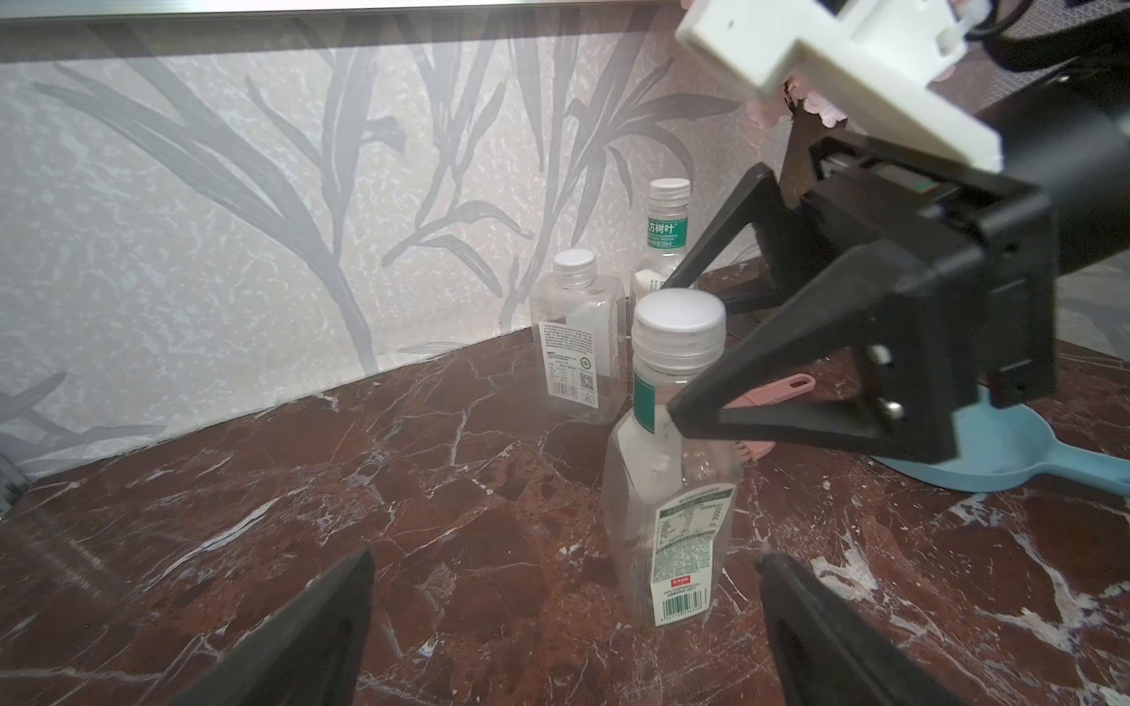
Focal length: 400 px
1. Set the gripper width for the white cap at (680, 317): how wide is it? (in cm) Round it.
roughly 4 cm
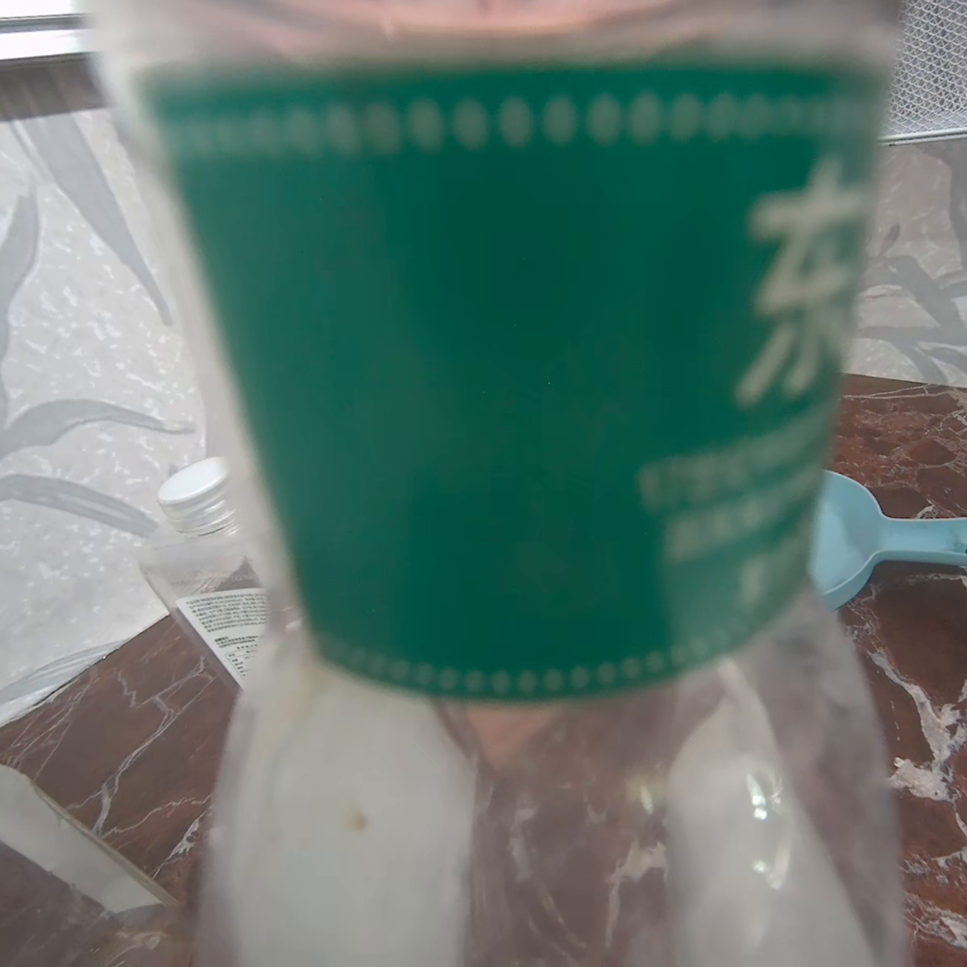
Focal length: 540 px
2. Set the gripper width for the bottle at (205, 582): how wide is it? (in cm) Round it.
roughly 6 cm
